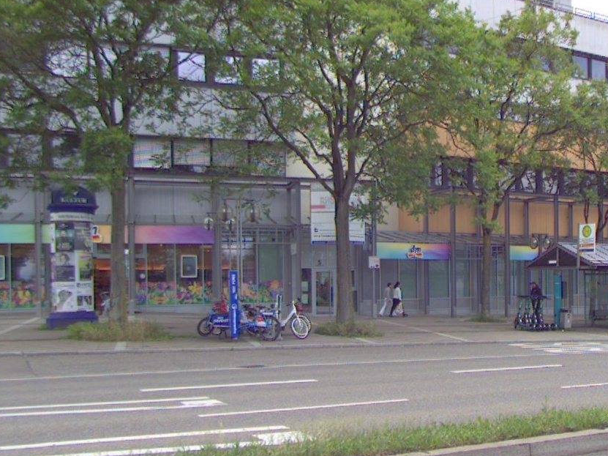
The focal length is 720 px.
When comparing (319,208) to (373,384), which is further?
(319,208)

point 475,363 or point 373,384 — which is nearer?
point 373,384

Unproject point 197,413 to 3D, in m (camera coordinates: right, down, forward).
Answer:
(-1.23, 2.09, 8.52)

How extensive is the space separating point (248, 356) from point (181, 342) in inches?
91.1

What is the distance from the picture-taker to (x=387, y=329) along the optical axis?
22.7 metres

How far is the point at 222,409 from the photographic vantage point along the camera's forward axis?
885cm

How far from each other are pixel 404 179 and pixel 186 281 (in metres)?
13.5

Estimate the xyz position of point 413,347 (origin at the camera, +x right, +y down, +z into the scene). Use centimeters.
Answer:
(290, 304, 1876)

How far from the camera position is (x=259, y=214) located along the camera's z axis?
89.0 ft

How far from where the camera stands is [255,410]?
8704 millimetres

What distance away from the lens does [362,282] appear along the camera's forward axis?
34417 mm

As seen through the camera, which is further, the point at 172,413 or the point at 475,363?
the point at 475,363

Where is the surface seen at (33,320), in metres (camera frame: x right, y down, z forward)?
(-8.48, 2.87, 23.98)

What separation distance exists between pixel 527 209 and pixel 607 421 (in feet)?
112

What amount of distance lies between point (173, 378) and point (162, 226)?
60.0ft

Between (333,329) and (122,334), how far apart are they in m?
6.25

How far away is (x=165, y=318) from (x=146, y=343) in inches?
324

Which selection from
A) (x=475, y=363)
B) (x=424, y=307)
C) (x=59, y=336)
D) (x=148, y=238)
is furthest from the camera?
(x=424, y=307)

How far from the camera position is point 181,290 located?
32405mm

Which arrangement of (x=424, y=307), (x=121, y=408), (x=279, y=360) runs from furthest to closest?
(x=424, y=307) → (x=279, y=360) → (x=121, y=408)

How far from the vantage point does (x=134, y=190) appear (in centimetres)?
3221

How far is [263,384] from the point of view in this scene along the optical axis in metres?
11.3

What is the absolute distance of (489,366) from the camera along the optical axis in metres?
13.8
